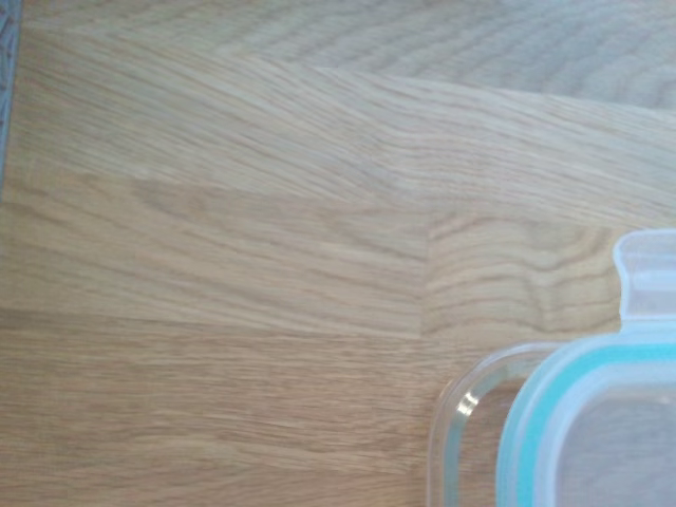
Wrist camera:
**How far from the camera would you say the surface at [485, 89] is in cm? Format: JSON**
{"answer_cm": 25.1}

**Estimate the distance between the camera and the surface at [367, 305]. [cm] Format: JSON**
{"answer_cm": 24.0}

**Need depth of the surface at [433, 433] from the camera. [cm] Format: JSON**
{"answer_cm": 24.0}

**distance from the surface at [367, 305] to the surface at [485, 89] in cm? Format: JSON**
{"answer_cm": 9.7}

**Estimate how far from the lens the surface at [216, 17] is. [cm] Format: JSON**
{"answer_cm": 23.9}

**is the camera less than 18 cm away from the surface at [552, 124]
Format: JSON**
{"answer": false}

